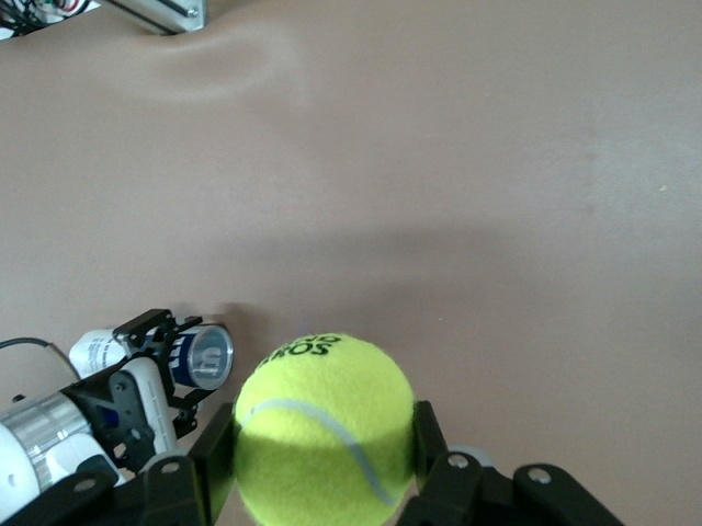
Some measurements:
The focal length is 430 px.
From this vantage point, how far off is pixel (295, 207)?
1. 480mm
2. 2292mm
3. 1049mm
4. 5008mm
1.
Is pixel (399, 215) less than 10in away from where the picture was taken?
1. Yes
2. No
2.
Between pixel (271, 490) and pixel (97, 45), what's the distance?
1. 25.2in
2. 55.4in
1.
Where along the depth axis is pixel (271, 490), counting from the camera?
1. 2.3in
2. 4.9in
2.
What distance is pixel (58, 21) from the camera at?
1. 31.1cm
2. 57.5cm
2.
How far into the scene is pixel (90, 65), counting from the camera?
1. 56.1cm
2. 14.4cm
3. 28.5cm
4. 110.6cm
1.
